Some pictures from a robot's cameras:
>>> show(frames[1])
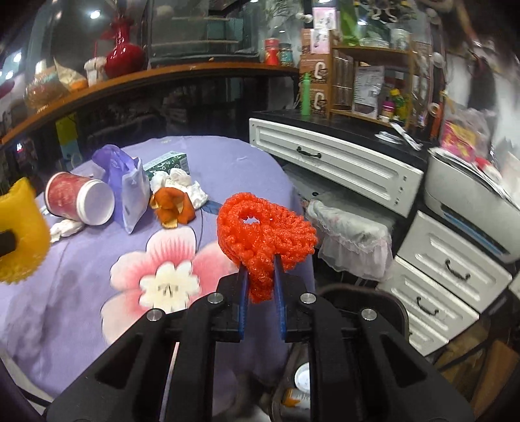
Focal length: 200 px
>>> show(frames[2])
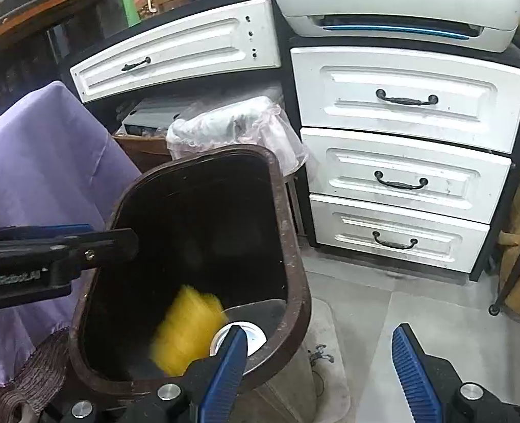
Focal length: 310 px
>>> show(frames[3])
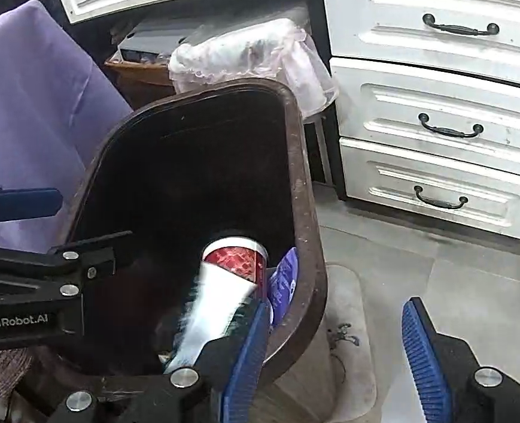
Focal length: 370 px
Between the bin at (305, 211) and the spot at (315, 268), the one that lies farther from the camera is the bin at (305, 211).
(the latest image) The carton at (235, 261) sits 0.421 metres from the camera.
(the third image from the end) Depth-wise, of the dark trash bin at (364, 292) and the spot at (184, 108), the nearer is the dark trash bin at (364, 292).
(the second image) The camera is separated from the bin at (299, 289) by 0.208 metres.
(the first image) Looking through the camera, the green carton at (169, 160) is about 0.305 metres away.
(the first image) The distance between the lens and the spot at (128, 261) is 0.182 metres.
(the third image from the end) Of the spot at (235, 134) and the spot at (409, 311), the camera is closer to the spot at (409, 311).
